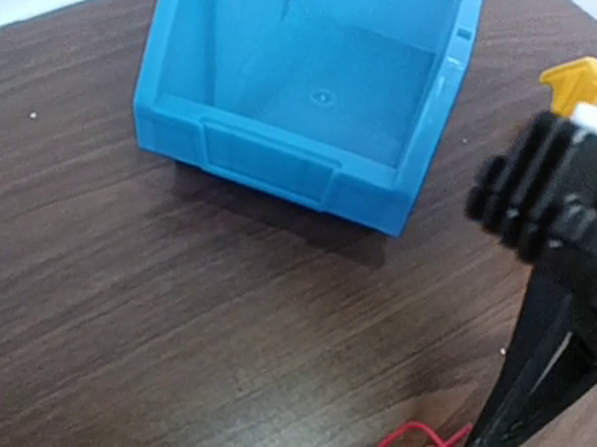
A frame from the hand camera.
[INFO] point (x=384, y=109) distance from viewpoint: 0.372 m
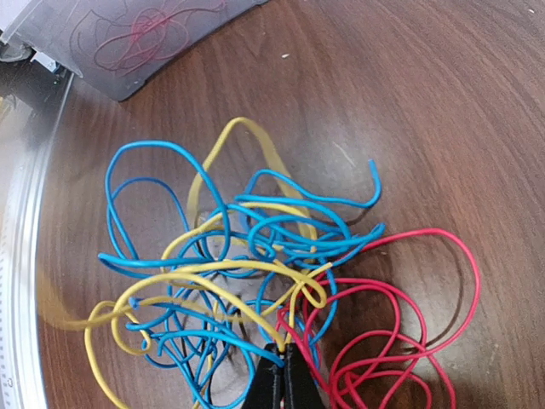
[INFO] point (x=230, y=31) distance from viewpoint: 0.214 m
